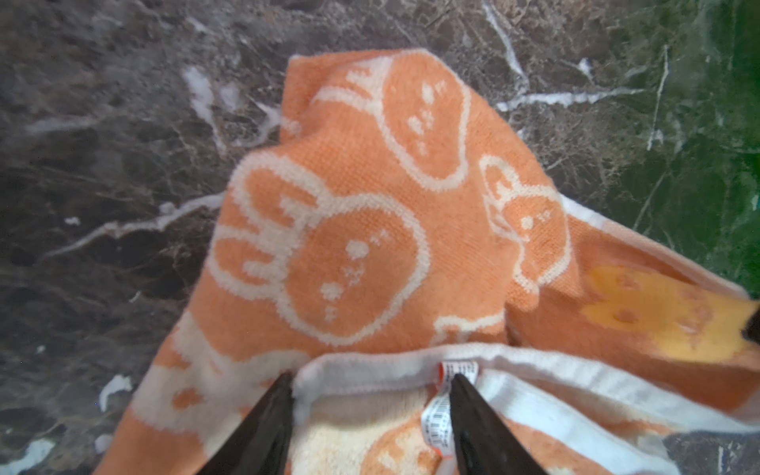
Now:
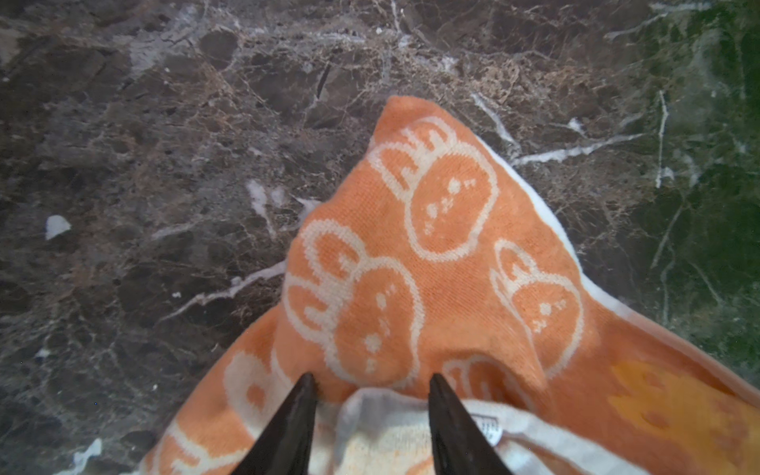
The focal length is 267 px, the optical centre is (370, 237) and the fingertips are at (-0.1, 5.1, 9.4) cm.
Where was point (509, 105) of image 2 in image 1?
[522, 29]
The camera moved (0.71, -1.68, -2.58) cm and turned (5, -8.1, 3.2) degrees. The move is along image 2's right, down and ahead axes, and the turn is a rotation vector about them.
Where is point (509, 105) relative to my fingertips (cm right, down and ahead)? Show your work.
In image 1: (522, 29)
Lens distortion: small
With the camera's turn undone = (522, 29) rotated by (-5, 8.1, -3.2) degrees = (552, 39)
Shift in y = 39 - 105 = -66 px
Pixels from centre = 39 - 237 = -198 px
Depth = (focal length · move down - pixels from centre · move ahead) / shift = (267 · (-1.68) - (-198) · (-2.58)) / (-66) = (-448.56 - 510.84) / (-66) = -959.4 / (-66) = 14.5 cm
Right of the camera ≈ 7.6 cm
Down from the camera ≈ -6.7 cm
From the fingertips = (right, down, depth) - fingertips = (7.6, -6.7, 14.5) - (-0.1, 5.1, 9.4) = (7.7, -11.8, 5.1) cm
Between the fingers? no
